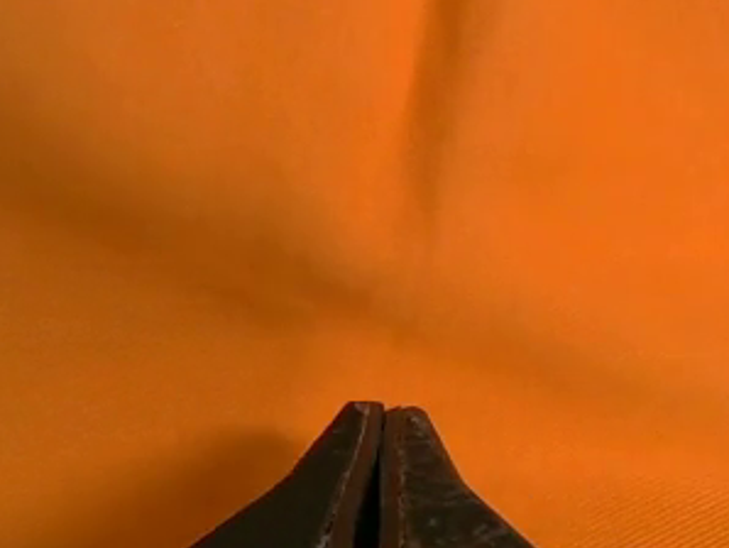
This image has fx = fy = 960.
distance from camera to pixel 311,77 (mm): 157
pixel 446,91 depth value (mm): 165
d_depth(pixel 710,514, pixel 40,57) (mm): 31
